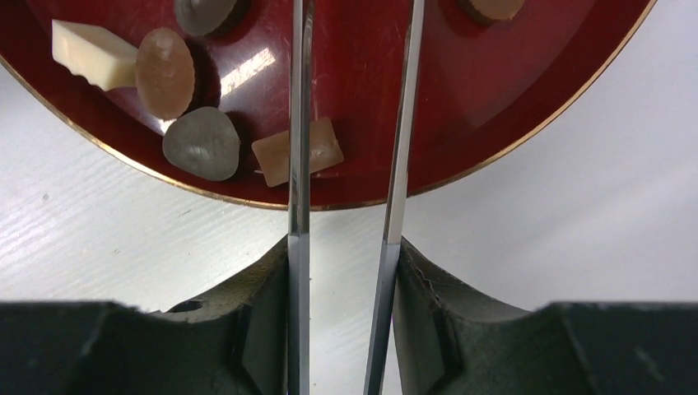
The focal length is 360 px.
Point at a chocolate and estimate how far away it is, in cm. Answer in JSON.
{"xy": [165, 78], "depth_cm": 14.7}
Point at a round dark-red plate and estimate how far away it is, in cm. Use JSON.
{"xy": [504, 72], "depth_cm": 16.3}
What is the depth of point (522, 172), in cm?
17.7
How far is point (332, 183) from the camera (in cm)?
16.5
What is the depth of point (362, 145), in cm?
17.0
